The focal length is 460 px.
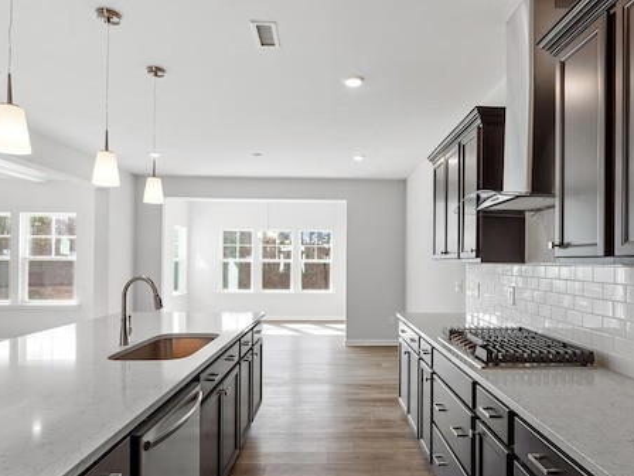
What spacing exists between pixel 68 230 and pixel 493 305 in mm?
7226

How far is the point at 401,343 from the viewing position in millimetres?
3984

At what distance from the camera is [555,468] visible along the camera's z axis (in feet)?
4.14

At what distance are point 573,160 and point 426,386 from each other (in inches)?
69.4

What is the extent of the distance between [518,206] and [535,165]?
0.48 meters

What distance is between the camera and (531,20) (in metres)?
2.33

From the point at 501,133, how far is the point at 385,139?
2404mm

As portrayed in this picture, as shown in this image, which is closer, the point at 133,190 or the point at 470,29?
the point at 470,29

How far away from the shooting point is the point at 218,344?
8.30ft

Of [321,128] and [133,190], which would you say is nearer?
[321,128]

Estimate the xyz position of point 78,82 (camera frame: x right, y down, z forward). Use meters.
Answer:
(-1.84, -1.19, 3.79)

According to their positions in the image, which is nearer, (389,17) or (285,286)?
(389,17)

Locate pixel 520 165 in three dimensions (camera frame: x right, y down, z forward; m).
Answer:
(1.04, -0.37, 2.33)

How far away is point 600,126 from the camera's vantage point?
62.0 inches

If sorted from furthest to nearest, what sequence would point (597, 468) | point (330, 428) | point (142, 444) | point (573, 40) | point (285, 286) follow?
point (285, 286) > point (330, 428) > point (573, 40) > point (142, 444) > point (597, 468)

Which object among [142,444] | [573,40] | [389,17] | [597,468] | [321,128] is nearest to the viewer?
[597,468]

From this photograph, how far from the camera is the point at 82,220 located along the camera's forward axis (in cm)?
807

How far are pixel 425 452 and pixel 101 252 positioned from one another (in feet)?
17.6

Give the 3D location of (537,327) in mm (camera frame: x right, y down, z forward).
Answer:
(1314, 537, 2671)

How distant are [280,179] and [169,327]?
187 inches

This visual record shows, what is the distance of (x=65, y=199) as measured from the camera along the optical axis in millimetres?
8045

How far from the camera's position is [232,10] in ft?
8.60

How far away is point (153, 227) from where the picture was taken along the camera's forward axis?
7.68m
